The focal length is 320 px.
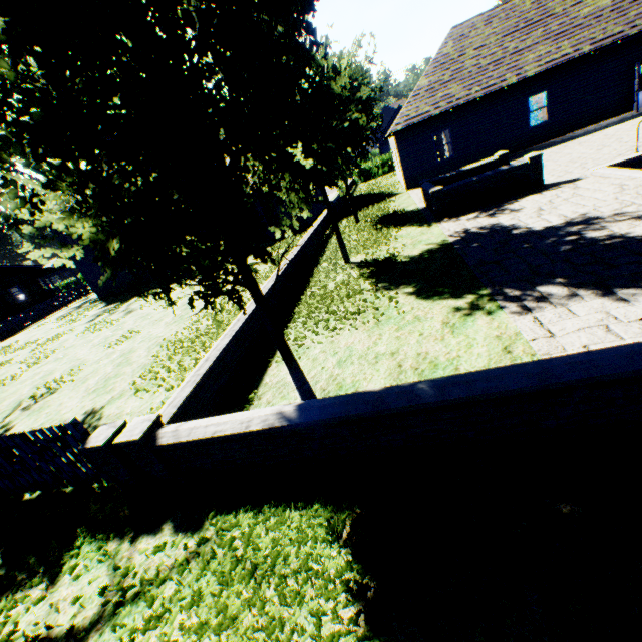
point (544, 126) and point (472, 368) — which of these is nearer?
point (472, 368)

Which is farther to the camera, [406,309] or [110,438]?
[406,309]

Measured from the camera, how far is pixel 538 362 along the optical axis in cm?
301

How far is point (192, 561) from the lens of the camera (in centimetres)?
342

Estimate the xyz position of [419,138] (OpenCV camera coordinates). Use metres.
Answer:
(5.88, -10.83, 19.09)

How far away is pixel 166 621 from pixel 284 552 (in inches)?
48.0

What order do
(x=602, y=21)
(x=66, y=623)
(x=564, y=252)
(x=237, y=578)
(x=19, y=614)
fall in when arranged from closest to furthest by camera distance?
(x=237, y=578) < (x=66, y=623) < (x=19, y=614) < (x=564, y=252) < (x=602, y=21)

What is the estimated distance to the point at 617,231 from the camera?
6410 millimetres

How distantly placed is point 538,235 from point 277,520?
8.10 meters

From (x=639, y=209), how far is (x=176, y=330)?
13.0 m

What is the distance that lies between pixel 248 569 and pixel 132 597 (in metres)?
1.30

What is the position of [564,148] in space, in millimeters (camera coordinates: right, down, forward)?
(11355, -8031, 14984)

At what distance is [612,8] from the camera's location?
16484 mm

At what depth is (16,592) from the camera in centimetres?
385

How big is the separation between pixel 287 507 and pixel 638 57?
25.6 m

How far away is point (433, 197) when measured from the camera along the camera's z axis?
11.6 meters

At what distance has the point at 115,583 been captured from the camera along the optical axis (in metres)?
3.45

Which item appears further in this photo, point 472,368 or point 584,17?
point 584,17

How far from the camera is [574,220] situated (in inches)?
299

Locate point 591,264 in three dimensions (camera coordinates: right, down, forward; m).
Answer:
(4.80, -1.01, 5.70)

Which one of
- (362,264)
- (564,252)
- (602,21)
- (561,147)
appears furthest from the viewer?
(602,21)

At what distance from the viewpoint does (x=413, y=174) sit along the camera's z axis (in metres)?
20.0

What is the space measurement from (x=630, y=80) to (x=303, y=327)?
2238cm
